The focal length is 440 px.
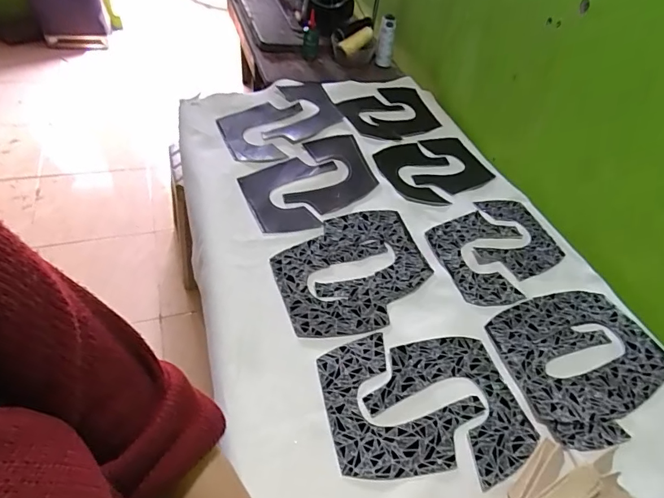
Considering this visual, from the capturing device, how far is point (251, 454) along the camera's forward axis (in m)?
0.497

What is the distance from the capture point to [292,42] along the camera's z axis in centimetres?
123.3

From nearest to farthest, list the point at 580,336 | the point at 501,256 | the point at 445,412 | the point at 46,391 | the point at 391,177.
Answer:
the point at 46,391 → the point at 445,412 → the point at 580,336 → the point at 501,256 → the point at 391,177

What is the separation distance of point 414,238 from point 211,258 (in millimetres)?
322

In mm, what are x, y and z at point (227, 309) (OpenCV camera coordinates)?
(-140, 82, 606)

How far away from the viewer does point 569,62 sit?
992mm

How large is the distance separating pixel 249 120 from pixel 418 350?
0.634m

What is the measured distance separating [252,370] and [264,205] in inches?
12.62

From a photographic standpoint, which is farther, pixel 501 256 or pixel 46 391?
pixel 501 256

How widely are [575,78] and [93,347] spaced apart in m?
1.190

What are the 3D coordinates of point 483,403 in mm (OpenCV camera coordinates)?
(189, 194, 532)

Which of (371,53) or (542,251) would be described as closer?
(542,251)

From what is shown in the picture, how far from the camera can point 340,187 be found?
0.806m

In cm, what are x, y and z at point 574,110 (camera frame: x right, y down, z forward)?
(70.0, -39.9, 120.8)

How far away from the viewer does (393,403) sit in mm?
541

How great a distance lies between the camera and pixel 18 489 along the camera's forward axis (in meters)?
0.179

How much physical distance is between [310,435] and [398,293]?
0.238 m

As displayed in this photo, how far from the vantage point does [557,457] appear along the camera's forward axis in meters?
0.480

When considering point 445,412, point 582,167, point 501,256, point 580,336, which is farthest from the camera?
point 582,167

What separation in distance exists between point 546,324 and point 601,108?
884 mm

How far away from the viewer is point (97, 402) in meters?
0.263

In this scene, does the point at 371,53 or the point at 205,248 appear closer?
the point at 205,248

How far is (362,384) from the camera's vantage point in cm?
55.8
